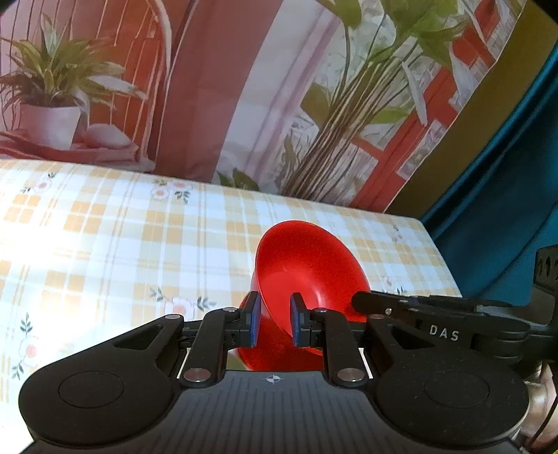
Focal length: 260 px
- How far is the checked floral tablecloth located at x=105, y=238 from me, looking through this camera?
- From where the picture was taken, the checked floral tablecloth located at x=105, y=238 is about 0.261 m away.
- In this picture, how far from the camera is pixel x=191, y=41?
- Along the camera's viewing axis, pixel x=191, y=41 is 0.273 m out.
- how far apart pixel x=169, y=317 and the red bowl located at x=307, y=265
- The estimated distance from the red bowl located at x=307, y=265 to pixel x=169, y=317 is 0.159 m.
